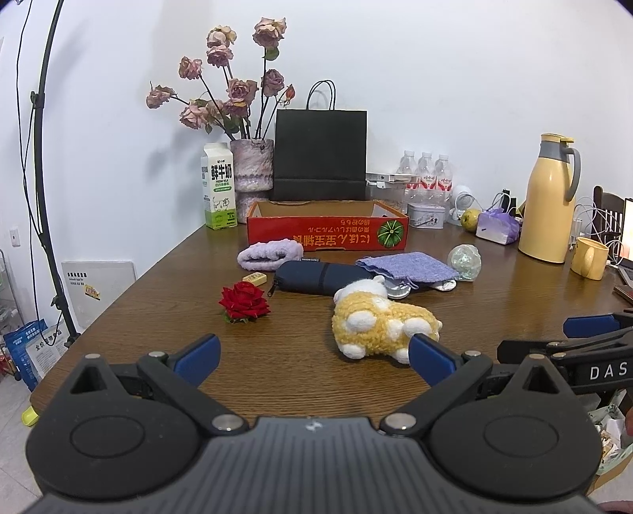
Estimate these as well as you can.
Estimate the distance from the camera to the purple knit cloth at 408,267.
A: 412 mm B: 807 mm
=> A: 412 mm
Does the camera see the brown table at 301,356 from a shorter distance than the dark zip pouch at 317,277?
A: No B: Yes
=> B: Yes
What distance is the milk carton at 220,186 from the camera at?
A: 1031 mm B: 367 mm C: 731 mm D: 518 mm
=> C: 731 mm
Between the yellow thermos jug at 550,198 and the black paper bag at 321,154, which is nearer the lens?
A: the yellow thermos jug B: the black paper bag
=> A: the yellow thermos jug
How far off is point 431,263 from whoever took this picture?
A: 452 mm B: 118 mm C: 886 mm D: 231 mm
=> A: 452 mm
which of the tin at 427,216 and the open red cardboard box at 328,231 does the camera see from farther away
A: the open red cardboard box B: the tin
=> B: the tin
